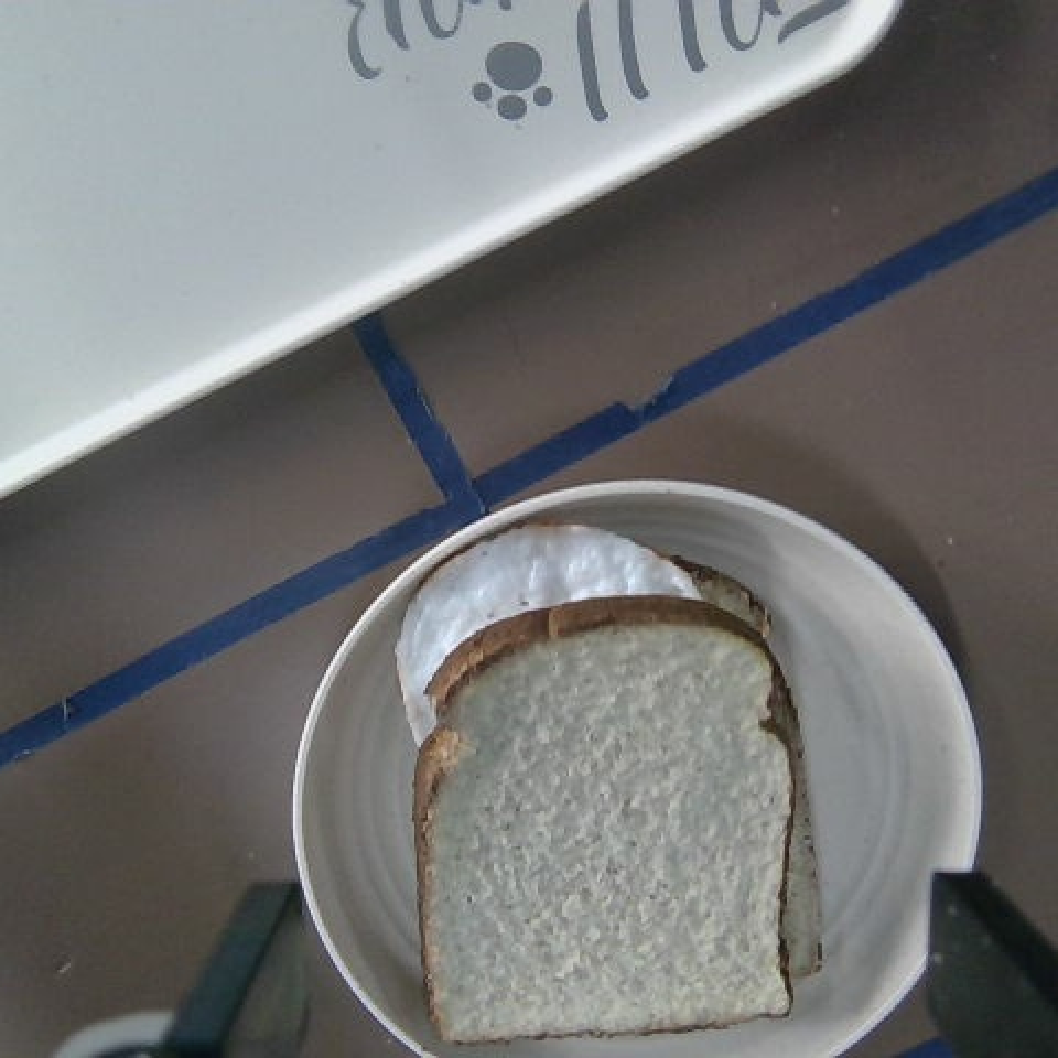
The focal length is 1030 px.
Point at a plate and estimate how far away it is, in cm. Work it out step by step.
Location: (889, 728)
Edge pixels: (296, 769), (979, 769)
Size in pixels = 979 − 296 = 683 px
True size ≈ 19.3 cm
Depth = focal length × true size / size in pixels = 1030 × 19.3 / 683 = 29.1 cm
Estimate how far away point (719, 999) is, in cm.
29.6
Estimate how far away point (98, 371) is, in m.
0.29
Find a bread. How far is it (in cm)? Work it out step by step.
Location: (605, 799)
Edge pixels: (414, 826), (793, 806)
Size in pixels = √((793 − 414)² + (826 − 806)²) = 380 px
True size ≈ 10.2 cm
Depth = focal length × true size / size in pixels = 1030 × 10.2 / 380 = 27.6 cm
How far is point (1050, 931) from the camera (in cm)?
33.1
